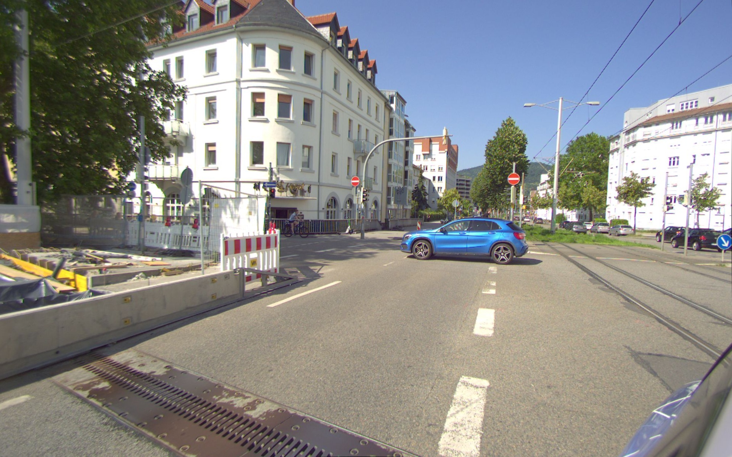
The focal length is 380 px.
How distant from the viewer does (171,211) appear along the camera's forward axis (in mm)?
31822

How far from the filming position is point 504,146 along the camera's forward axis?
106 ft

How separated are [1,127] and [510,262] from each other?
53.8 feet

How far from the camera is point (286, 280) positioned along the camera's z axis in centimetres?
801

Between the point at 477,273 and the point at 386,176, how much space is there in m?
37.6

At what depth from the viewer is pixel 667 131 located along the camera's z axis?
59102mm

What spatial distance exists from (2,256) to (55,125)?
236 inches

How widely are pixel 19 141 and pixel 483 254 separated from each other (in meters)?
15.1

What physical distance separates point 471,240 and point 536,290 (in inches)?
201

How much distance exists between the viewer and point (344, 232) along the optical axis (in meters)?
25.8

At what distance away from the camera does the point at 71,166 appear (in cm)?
1490

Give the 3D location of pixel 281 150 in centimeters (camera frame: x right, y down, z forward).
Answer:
(-596, -529, 2823)

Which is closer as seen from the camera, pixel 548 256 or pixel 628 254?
pixel 548 256

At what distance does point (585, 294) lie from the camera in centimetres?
740

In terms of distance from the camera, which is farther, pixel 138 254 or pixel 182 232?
pixel 182 232

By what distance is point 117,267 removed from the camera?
850 cm

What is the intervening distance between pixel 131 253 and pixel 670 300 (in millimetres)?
14218

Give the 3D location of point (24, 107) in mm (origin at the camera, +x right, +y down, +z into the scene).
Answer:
(-10428, -3458, 11708)

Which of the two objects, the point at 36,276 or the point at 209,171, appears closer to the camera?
the point at 36,276

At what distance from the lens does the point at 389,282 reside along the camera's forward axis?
27.6 ft

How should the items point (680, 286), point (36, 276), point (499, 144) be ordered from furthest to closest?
point (499, 144)
point (680, 286)
point (36, 276)

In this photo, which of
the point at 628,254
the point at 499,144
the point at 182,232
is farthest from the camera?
the point at 499,144

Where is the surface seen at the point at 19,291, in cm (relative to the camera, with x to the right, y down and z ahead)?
(-549, 105, 608)
